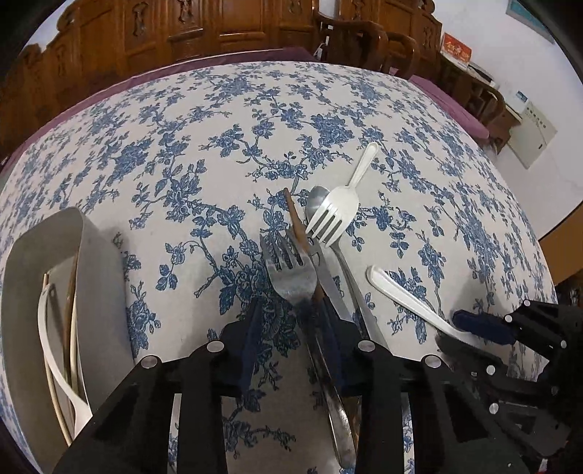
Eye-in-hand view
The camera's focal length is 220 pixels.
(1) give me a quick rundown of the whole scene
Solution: A black gripper is reaching over a table with a patterned cloth, where forks and other utensils lie in a loose pile. A grey bin on the left already has a few utensils and sticks in it. Wooden chairs are around the table in the background.
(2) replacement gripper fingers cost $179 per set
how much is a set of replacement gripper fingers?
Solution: A set costs $179.
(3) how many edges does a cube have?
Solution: A cube has 12 edges.
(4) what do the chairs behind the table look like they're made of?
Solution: They look like they're made of wood.
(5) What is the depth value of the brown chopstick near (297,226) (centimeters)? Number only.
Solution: 15.9
